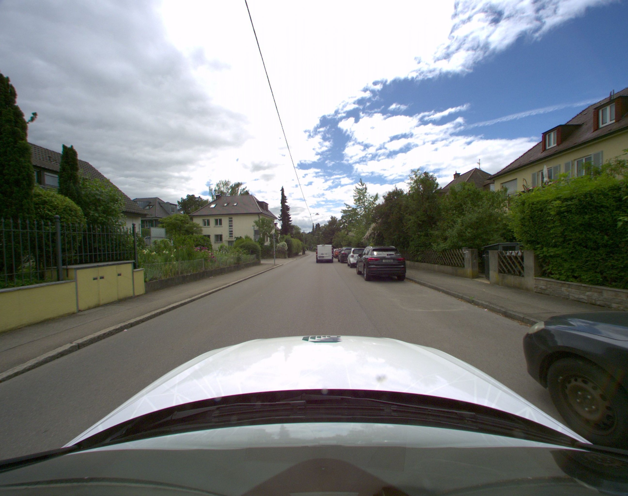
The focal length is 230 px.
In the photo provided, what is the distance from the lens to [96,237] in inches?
277

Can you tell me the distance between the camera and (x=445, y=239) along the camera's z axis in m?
12.1

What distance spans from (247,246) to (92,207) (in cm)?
1532

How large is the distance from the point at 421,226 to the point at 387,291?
26.5 ft

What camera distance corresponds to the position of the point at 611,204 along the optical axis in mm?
4650

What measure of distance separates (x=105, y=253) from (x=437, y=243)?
1383cm

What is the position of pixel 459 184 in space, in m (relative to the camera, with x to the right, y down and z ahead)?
(7.40, -3.18, 12.27)

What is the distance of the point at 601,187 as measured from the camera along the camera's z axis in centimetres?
483

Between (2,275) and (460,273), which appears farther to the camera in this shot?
(460,273)

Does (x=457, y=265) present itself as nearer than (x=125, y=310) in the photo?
No

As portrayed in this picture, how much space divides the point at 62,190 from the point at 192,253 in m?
5.80

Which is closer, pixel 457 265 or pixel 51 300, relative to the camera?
pixel 51 300

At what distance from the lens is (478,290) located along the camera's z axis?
22.7ft

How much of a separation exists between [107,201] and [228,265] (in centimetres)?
848

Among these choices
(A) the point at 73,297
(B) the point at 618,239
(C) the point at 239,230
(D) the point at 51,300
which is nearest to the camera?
(B) the point at 618,239

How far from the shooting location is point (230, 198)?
1693 inches

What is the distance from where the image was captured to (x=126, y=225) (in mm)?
7295

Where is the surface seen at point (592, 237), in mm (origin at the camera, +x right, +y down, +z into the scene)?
(5888, -185, 5038)

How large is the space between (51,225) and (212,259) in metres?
8.27

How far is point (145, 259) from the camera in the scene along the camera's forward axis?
8.84 meters

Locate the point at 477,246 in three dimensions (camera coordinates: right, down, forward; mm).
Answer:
(7049, 10, 10385)

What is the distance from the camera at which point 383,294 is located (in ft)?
24.1

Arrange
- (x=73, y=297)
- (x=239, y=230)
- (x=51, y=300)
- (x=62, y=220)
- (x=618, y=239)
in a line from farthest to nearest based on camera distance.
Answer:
(x=239, y=230)
(x=62, y=220)
(x=73, y=297)
(x=51, y=300)
(x=618, y=239)
